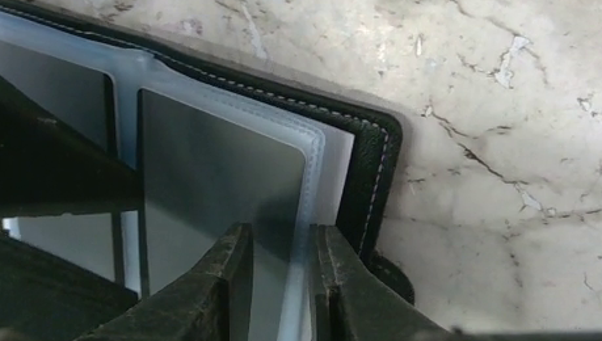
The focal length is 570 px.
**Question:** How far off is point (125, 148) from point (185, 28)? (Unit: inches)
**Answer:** Estimated: 1.6 in.

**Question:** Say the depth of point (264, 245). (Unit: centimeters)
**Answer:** Estimated at 16.1 cm.

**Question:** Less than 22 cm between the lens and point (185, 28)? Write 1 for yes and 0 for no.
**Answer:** 1

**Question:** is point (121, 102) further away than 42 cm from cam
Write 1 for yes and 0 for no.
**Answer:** 0

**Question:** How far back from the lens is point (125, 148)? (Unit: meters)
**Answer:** Estimated at 0.173 m.

